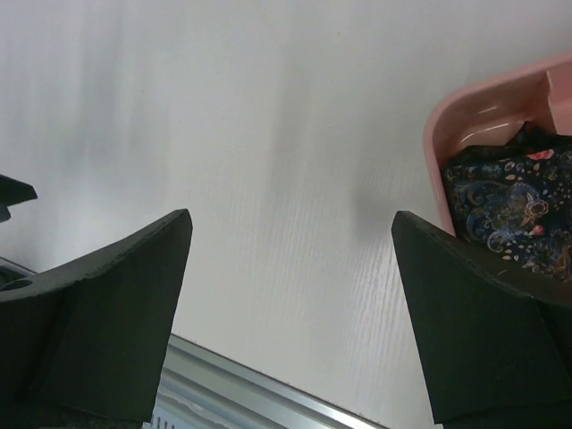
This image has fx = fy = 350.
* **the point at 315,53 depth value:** 33.7 cm
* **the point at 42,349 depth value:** 6.1 cm
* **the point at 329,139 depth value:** 32.7 cm
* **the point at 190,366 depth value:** 38.0 cm
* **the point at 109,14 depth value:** 46.7 cm
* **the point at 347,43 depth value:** 32.5 cm
